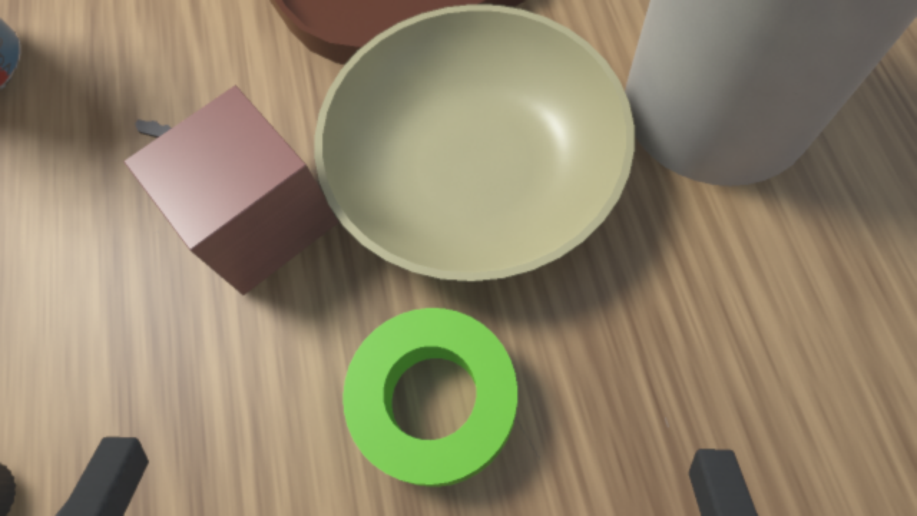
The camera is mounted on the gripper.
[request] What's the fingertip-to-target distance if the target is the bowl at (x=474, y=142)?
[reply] 6.7 inches
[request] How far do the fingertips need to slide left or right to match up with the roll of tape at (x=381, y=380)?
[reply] left by 0.8 inches
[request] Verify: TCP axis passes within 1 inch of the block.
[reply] no
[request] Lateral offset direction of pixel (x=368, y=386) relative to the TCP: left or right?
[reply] left
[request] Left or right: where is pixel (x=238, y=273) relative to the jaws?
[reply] left
